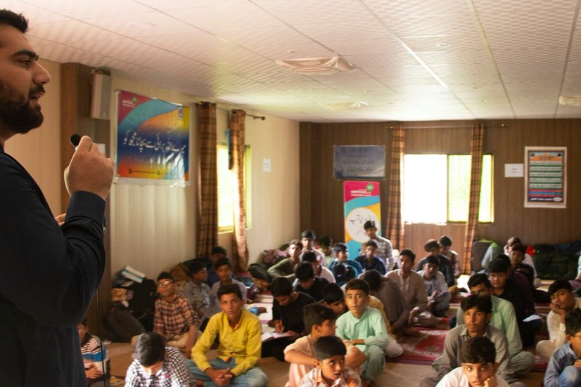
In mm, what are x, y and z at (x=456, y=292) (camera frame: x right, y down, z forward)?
(2142, 1278, 7823)

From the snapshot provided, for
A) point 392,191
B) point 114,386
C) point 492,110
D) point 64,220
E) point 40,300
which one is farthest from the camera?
point 392,191

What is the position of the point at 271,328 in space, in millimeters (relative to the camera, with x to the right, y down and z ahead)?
(-185, 1372, 6319)

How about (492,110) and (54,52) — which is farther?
(492,110)

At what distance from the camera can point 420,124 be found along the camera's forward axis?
1122cm

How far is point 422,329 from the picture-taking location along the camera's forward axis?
21.5 ft

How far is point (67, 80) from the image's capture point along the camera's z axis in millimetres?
5827

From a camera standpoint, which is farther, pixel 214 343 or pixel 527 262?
pixel 527 262

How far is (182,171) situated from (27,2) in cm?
409

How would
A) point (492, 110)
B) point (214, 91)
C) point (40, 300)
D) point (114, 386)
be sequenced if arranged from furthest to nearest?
point (492, 110)
point (214, 91)
point (114, 386)
point (40, 300)

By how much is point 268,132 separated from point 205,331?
6075mm

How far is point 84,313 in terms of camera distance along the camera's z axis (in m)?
1.04

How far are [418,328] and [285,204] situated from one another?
5053mm

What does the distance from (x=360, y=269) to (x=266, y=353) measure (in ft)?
10.3

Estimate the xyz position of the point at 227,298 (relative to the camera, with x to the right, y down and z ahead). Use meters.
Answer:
(-0.47, 0.79, 4.69)

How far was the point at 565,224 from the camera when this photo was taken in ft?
34.0

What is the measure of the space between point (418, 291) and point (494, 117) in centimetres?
501

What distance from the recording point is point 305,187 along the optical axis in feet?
39.2

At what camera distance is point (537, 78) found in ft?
21.1

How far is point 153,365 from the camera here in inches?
149

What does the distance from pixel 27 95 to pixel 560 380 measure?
12.1 ft

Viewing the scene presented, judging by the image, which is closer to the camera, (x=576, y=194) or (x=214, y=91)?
(x=214, y=91)

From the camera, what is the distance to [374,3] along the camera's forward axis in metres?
3.75
